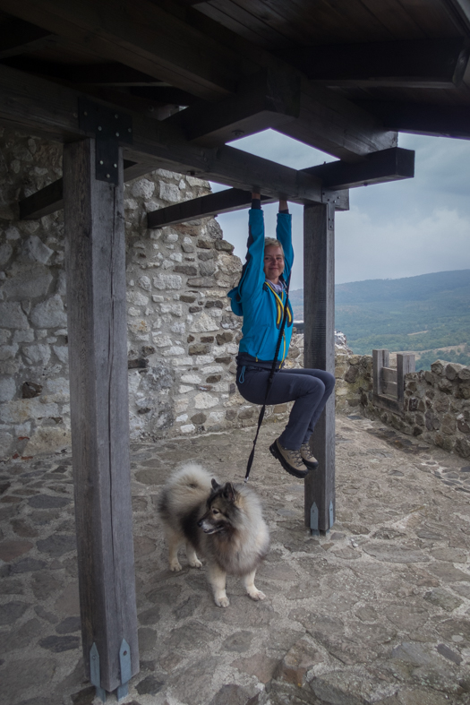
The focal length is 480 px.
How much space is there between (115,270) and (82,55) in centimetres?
125

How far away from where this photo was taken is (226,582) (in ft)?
10.3

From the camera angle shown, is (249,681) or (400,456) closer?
(249,681)

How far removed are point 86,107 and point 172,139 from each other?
51 cm

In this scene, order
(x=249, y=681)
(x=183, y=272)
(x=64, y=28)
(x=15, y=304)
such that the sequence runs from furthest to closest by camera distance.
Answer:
(x=183, y=272)
(x=15, y=304)
(x=249, y=681)
(x=64, y=28)

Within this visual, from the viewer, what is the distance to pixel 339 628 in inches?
104

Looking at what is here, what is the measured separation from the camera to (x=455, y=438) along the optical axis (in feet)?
18.8

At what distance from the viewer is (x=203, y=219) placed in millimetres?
6309

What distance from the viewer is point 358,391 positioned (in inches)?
301

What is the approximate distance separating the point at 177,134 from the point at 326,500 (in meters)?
2.77

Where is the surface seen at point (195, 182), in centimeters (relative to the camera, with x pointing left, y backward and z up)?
(51, -623, 219)

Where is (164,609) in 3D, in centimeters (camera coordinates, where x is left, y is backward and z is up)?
(41, -284, -151)

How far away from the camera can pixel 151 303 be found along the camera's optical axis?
5945 mm

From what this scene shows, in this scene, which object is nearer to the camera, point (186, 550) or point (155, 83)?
point (155, 83)

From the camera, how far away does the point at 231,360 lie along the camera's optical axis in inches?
260

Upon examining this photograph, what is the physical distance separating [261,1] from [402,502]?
3927mm

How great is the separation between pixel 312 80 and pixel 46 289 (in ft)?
12.1

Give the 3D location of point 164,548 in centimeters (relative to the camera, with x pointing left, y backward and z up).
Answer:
(52, -356, -144)

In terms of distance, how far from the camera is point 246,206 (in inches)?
158

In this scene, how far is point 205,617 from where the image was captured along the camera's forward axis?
2.77m

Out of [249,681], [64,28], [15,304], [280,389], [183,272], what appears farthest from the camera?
[183,272]

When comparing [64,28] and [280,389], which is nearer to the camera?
[64,28]

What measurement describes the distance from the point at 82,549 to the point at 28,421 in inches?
133
